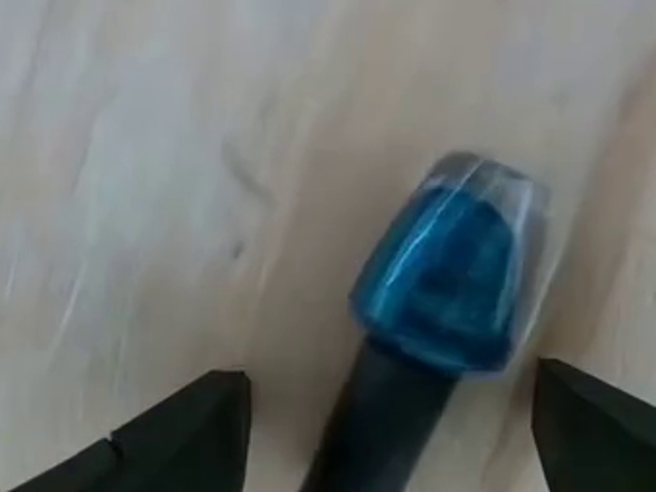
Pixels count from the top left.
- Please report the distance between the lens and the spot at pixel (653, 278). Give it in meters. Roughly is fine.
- 0.10 metres
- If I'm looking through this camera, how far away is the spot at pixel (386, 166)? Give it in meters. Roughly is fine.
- 0.10 metres
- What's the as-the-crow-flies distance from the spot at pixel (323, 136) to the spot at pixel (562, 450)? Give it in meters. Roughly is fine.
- 0.06 metres
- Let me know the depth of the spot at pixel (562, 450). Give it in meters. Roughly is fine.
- 0.09 metres
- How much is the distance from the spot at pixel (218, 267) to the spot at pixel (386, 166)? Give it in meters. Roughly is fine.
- 0.03 metres
